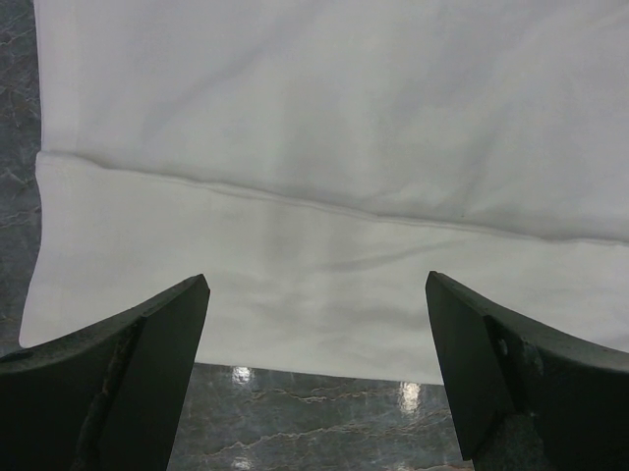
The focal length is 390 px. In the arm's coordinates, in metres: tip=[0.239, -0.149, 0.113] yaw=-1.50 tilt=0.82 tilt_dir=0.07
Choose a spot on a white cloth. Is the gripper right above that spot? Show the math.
White cloth: pixel (473, 115)
Going straight down, the gripper lands at: (316, 256)
Gap right in the image ≈ 0.099 m
Gap up in the image ≈ 0.089 m
Image right, in the arm's axes = (cos(yaw), sin(yaw)) = (cos(-1.50), sin(-1.50)) = (0.071, -0.997)
Image up, in the arm's axes = (-sin(yaw), cos(yaw)) = (0.997, 0.071)
Move = gap right × image right + gap up × image up = 0.099 × (0.071, -0.997) + 0.089 × (0.997, 0.071) = (0.096, -0.092) m
New position = tip + move = (0.239, -0.149) + (0.096, -0.092) = (0.335, -0.241) m
Length of the move = √(0.096² + (-0.092)²) = 0.133 m
Lined up (within 0.02 m)? 0.133 ≥ 0.02, so no
